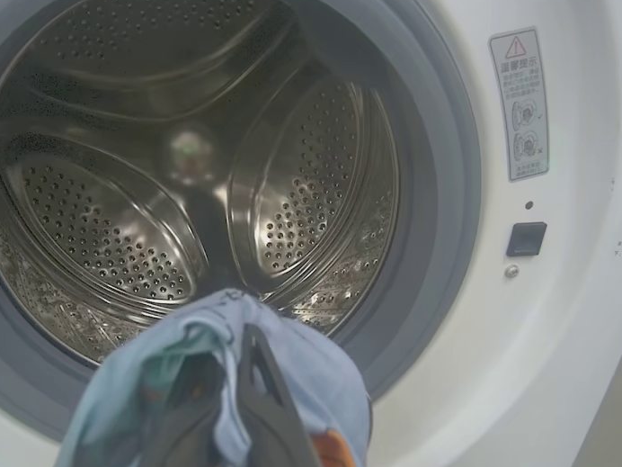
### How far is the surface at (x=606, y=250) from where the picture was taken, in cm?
Maybe 28.0 centimeters.

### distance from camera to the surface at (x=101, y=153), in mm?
The surface at (x=101, y=153) sits about 452 millimeters away.

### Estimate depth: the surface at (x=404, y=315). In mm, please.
Roughly 287 millimeters from the viewpoint.

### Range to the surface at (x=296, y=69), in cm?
Somewhere near 47.2 centimeters.

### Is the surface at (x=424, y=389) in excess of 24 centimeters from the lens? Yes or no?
Yes

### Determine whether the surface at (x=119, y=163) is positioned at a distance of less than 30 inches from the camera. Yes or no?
Yes

